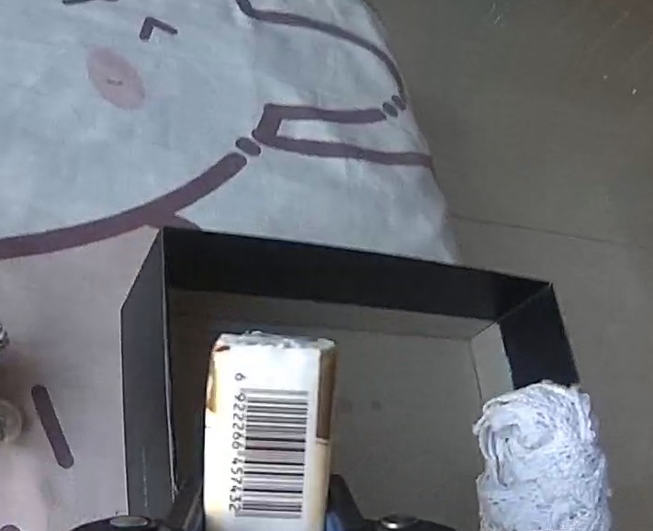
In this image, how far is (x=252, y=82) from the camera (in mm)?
401

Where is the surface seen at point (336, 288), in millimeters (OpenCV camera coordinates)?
(4, 10, 297)

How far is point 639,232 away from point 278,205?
677 millimetres

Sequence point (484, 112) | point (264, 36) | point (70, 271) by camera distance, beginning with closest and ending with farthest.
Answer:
point (70, 271)
point (264, 36)
point (484, 112)

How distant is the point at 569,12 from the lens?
3.678ft

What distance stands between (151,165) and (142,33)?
0.103m

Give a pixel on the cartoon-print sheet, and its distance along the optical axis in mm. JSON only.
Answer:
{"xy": [47, 68], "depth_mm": 339}

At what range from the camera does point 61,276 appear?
0.284m

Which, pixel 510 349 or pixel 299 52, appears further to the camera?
pixel 299 52

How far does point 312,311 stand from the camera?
312 millimetres

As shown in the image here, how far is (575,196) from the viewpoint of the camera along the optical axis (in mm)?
823

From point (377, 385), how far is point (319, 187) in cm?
11.6

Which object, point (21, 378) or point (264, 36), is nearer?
point (21, 378)

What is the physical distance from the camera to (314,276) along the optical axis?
285 millimetres

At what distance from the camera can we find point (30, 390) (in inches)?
9.98

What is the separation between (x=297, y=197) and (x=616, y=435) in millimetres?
485

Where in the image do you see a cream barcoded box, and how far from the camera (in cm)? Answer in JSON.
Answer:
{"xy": [267, 472], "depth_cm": 12.2}

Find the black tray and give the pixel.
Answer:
(145, 362)

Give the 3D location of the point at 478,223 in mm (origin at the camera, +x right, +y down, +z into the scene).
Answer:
(160, -45, 706)

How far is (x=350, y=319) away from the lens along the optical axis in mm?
327
